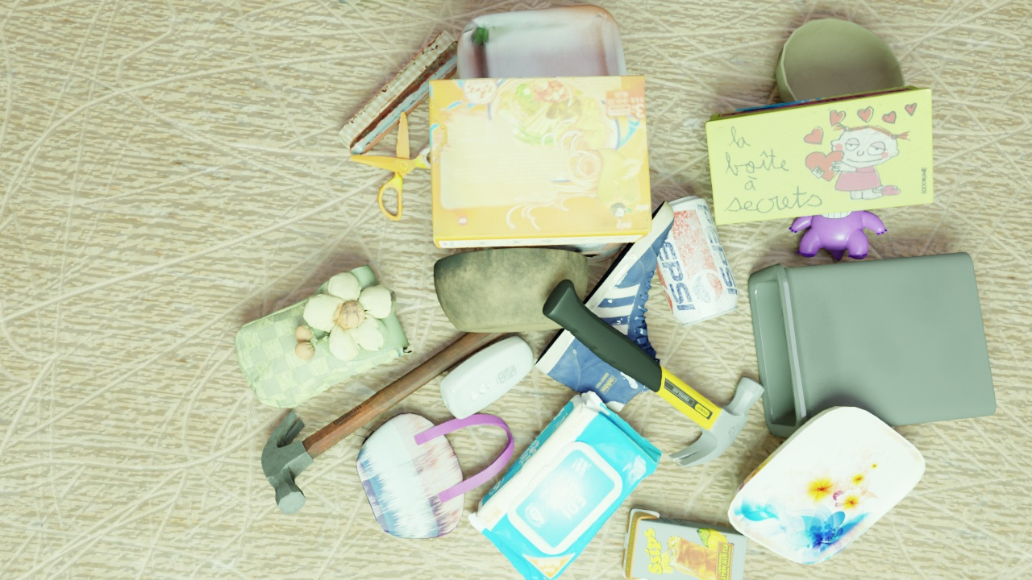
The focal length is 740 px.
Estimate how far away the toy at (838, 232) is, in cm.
86.8
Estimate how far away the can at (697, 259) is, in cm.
84.3
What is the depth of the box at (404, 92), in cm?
86.7
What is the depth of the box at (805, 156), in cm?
80.9
